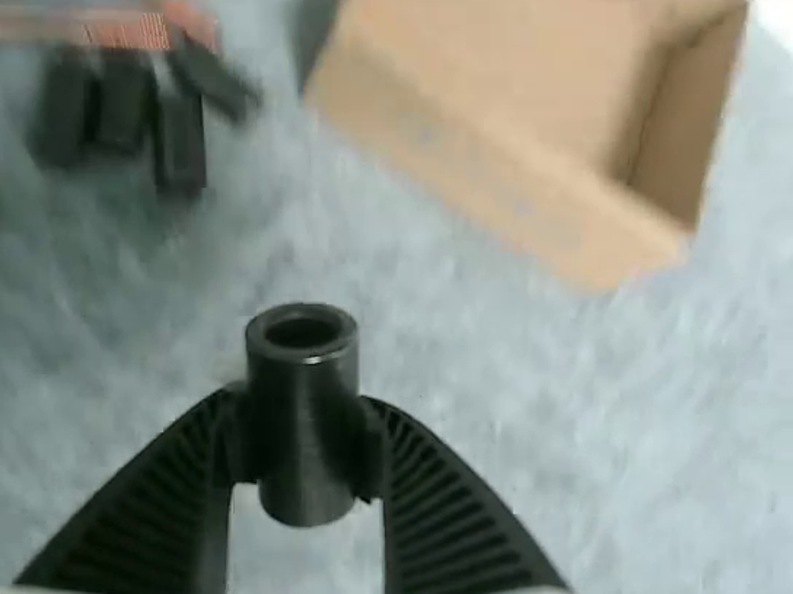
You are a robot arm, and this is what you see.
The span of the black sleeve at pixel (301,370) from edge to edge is 0.9 inches.
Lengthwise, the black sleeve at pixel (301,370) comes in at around 1.6 inches.
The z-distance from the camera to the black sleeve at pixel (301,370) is 4.3 inches.
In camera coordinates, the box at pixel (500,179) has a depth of 10.0 inches.
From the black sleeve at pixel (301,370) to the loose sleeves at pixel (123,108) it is 6.1 inches.
